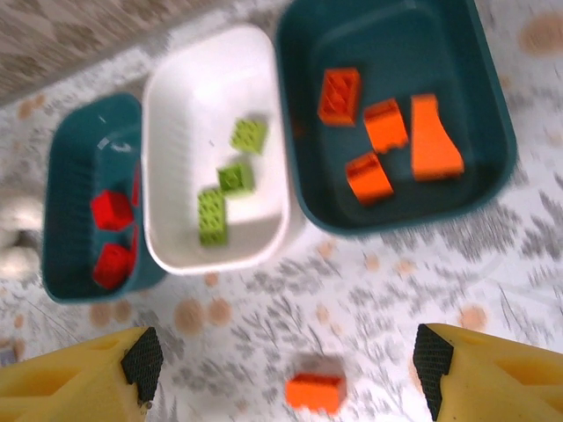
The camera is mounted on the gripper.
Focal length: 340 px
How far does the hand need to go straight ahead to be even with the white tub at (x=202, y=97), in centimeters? Around 37 cm.
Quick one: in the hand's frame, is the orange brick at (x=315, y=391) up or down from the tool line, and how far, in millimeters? 193 mm down.
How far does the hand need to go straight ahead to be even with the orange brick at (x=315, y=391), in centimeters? Around 13 cm.
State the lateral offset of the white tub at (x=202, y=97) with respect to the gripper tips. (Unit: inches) 4 in left.
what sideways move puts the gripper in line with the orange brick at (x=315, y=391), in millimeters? 27 mm right.
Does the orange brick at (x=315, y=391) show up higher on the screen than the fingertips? No.
